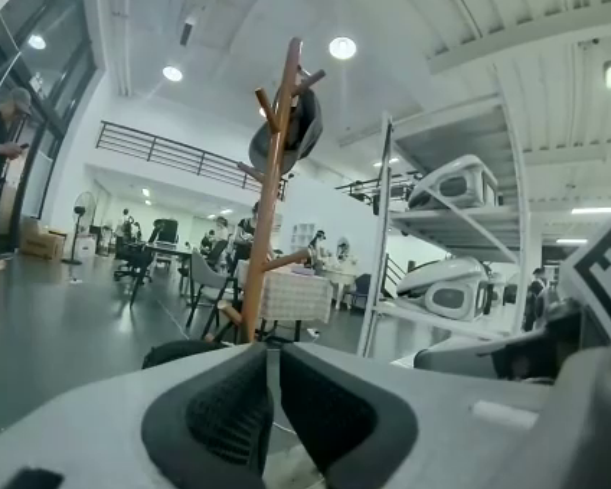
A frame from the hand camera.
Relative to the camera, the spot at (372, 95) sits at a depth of 460 cm.
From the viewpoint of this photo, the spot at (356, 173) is 681 cm away.
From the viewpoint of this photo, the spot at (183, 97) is 469 cm away.
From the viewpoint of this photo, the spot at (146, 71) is 355 cm away.
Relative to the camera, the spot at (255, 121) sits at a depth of 610 cm.
